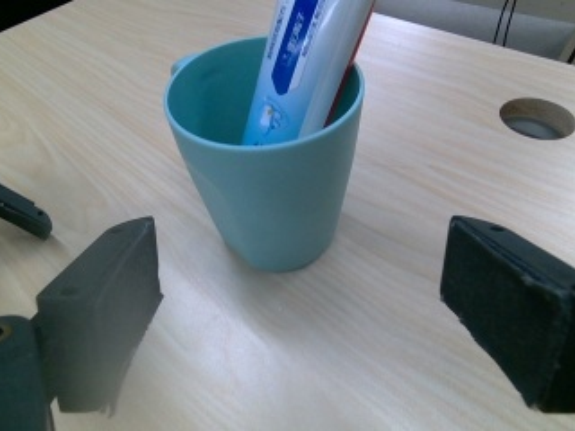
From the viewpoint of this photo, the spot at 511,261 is eight centimetres away.
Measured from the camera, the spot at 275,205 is seventeen centimetres away.
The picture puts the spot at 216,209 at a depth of nineteen centimetres.
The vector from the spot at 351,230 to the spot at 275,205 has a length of nine centimetres.
